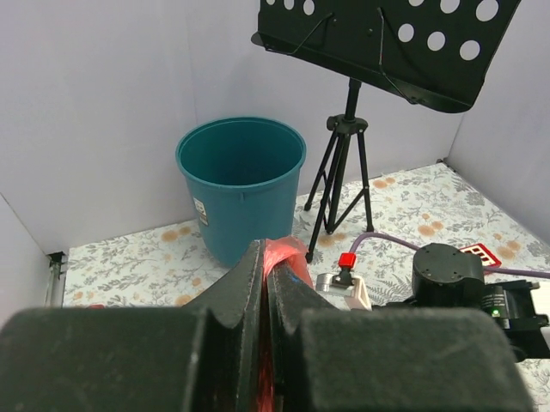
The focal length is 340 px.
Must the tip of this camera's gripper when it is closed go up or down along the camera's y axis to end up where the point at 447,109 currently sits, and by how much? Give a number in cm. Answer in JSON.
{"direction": "up", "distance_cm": 14.7}

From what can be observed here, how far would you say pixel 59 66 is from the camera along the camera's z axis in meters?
0.578

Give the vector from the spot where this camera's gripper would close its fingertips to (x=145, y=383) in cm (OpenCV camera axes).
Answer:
(-1.1, -0.1, -11.7)

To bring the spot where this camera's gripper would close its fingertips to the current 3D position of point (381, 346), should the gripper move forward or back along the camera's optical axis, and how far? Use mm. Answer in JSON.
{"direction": "back", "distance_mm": 118}

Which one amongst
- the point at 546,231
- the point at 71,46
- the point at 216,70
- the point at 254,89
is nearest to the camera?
the point at 71,46

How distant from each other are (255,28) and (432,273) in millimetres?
554

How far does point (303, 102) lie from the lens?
2.594ft

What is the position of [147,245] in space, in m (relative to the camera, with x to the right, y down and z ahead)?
(-0.295, 0.088, 0.822)

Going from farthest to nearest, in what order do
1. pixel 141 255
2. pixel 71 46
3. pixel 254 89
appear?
pixel 141 255
pixel 254 89
pixel 71 46

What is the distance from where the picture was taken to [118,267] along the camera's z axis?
77.3 cm

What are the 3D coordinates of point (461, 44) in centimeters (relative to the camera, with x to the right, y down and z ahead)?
(23.5, -20.1, 40.5)

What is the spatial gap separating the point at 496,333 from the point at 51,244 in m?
0.933

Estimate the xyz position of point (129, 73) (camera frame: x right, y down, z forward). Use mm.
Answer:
(-259, -254, 624)

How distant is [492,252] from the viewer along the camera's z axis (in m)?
0.798

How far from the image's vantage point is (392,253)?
799 millimetres

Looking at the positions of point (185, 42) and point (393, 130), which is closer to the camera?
point (185, 42)

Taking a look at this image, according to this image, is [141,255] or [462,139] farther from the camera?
[462,139]

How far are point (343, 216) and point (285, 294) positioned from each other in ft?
2.379

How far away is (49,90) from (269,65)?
420 mm

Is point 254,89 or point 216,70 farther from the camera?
point 254,89

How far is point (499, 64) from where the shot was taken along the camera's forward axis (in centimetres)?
86.5

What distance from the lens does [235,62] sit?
26.80 inches

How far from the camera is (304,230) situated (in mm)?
858

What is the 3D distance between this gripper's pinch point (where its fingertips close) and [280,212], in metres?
0.501

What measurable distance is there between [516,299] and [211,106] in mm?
618

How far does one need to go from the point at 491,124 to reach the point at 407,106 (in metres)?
0.245

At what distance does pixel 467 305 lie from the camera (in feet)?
1.206
